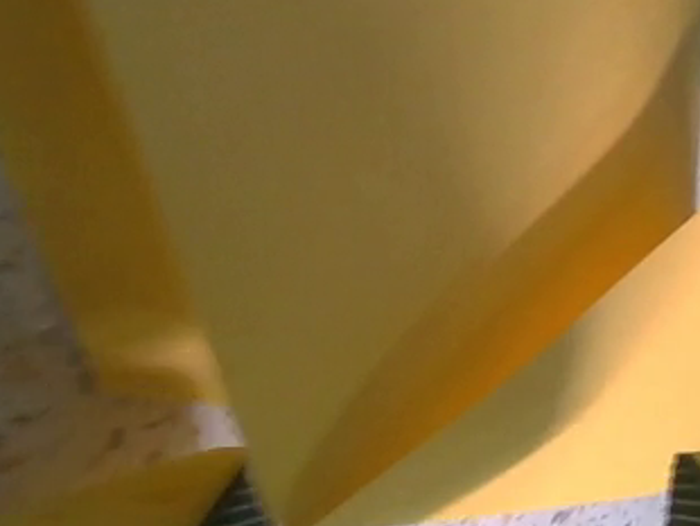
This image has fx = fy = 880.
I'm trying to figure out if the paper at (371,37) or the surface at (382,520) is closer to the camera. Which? paper at (371,37)
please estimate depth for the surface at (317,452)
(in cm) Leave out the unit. 9.7
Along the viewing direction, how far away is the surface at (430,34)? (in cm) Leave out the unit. 9.0
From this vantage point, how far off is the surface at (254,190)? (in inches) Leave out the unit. 3.3
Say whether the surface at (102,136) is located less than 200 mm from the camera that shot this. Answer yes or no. Yes.
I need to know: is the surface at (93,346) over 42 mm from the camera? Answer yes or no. Yes.
